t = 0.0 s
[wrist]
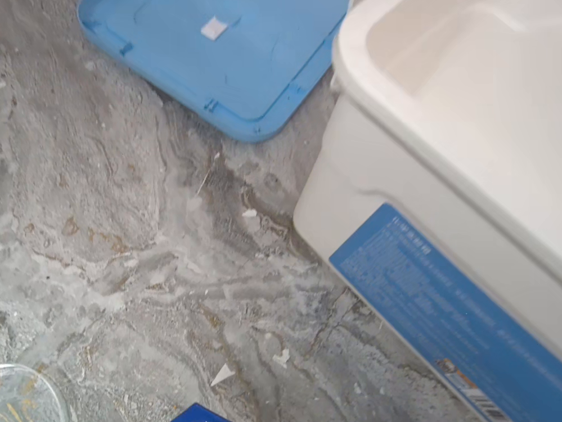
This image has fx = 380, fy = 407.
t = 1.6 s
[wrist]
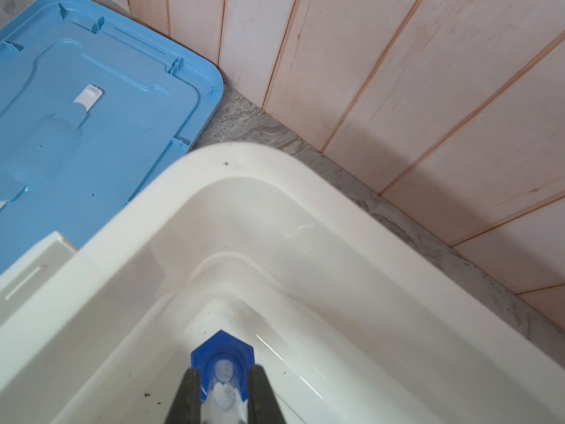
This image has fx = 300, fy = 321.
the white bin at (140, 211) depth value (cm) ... 8
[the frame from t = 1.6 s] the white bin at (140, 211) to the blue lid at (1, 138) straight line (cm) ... 28
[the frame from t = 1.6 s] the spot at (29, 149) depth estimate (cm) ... 24
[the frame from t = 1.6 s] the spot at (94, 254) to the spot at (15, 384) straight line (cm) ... 4
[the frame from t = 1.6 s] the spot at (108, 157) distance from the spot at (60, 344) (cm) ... 23
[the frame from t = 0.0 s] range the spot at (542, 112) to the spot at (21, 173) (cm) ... 44
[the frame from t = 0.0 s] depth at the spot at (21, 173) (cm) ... 30
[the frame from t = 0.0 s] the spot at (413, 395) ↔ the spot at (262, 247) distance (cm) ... 16
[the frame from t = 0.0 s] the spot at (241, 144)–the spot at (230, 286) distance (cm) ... 13
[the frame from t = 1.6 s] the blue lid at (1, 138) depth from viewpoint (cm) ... 24
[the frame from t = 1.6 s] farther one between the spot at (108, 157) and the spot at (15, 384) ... spot at (108, 157)
